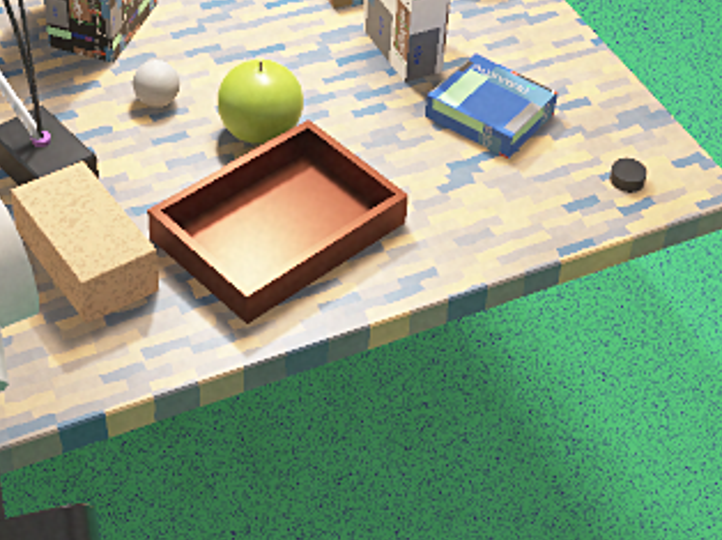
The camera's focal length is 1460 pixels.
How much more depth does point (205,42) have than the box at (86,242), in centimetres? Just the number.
24.7
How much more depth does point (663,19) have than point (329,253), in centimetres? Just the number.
132.7
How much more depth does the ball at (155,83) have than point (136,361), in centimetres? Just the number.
16.8
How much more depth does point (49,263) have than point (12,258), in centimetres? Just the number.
28.1
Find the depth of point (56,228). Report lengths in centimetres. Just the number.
111.5
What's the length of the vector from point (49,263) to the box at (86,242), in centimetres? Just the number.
4.3
